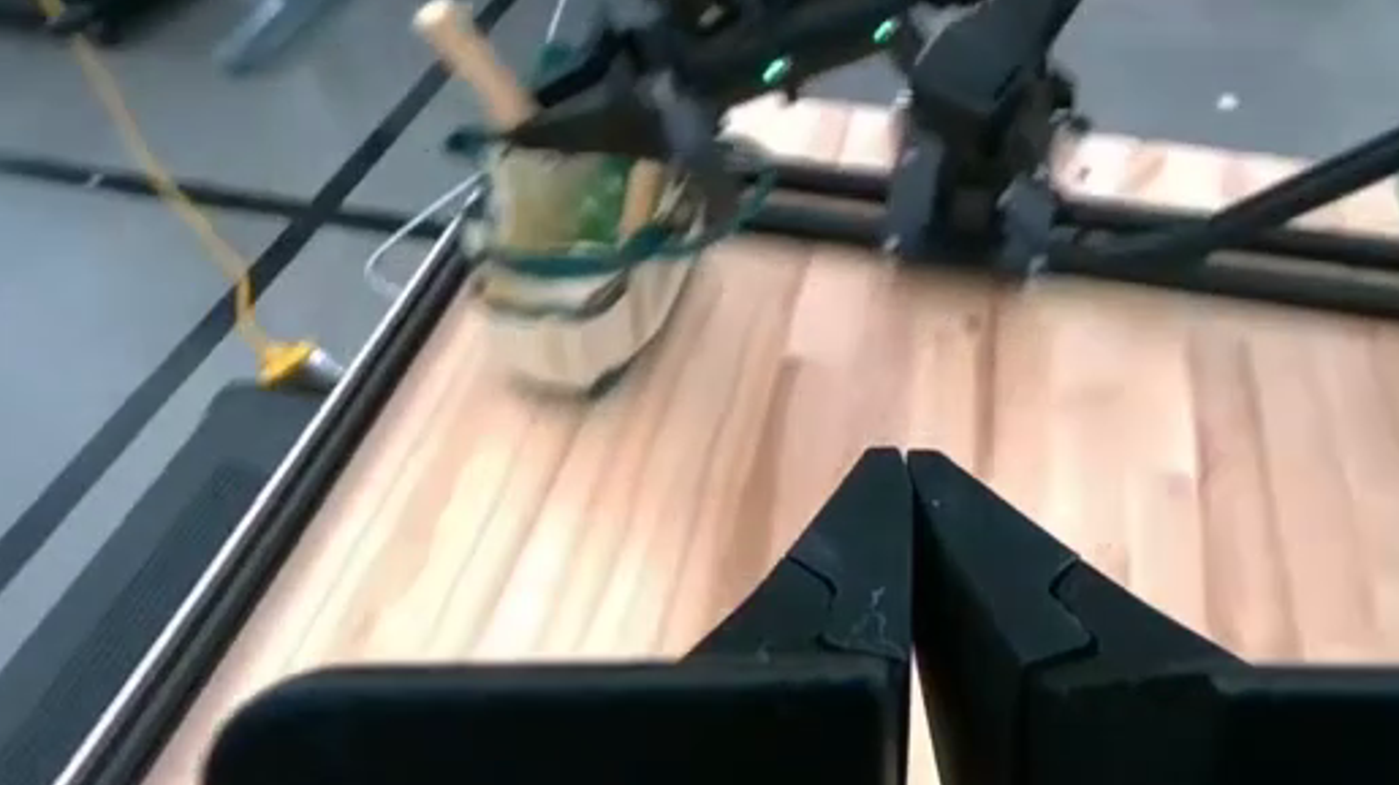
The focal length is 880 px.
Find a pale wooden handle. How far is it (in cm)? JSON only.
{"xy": [449, 33], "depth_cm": 38.5}
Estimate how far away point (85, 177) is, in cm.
202.5
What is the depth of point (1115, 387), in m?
0.60
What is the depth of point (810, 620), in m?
0.07
